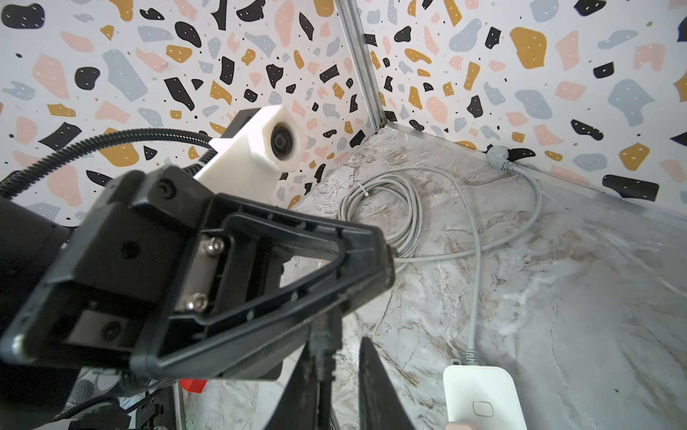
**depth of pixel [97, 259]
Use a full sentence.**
Seen from the camera, pixel [97, 259] lies at a depth of 7.6cm.

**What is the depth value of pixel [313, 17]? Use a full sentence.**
In camera coordinates, pixel [313, 17] has a depth of 52.4cm.

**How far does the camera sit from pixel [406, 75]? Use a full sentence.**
Along the camera's viewing axis, pixel [406, 75] is 55.0cm out.

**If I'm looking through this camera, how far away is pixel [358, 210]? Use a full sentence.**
The depth of pixel [358, 210] is 53.4cm.

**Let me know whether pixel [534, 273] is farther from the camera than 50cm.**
No.

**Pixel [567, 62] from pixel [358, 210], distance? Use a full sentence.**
The straight-line distance between pixel [567, 62] and pixel [358, 210] is 38.3cm.

